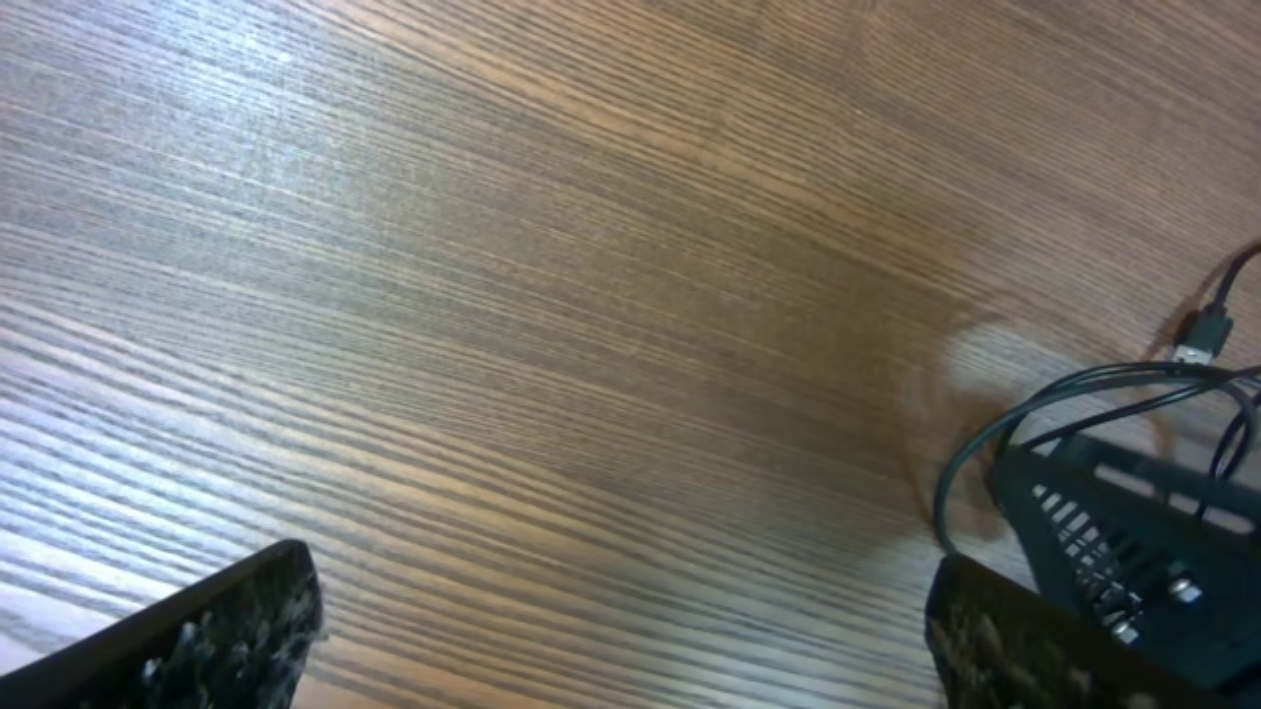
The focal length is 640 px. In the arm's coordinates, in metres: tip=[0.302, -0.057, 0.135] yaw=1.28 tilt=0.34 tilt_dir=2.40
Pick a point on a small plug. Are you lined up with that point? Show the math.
Small plug: pixel (1206, 325)
Where the gripper would land: (569, 388)
Error right in the picture: about 0.280 m
Error up in the picture: about 0.021 m
Picture right, in the arm's axes = (cos(yaw), sin(yaw)) = (cos(1.28), sin(1.28)) = (0.287, 0.958)
Picture up, in the arm's axes = (-sin(yaw), cos(yaw)) = (-0.958, 0.287)
Move = error right * picture right + error up * picture up = 0.280 * (0.287, 0.958) + 0.021 * (-0.958, 0.287) = (0.060, 0.274) m
Goal = tip + move = (0.302, -0.057) + (0.060, 0.274) = (0.362, 0.217) m
Length of the move = sqrt(0.060^2 + 0.274^2) = 0.280 m
Lined up (within 0.02 m)? 0.280 >= 0.02, so no
